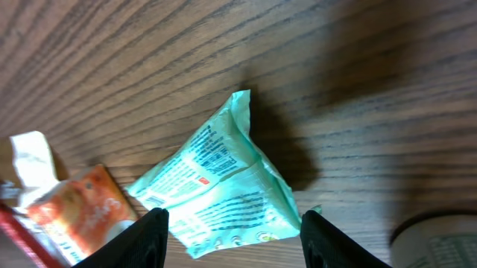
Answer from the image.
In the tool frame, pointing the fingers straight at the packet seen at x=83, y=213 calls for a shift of 11.3 cm to the left and 5.7 cm down.
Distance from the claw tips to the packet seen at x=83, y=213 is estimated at 14.2 cm.
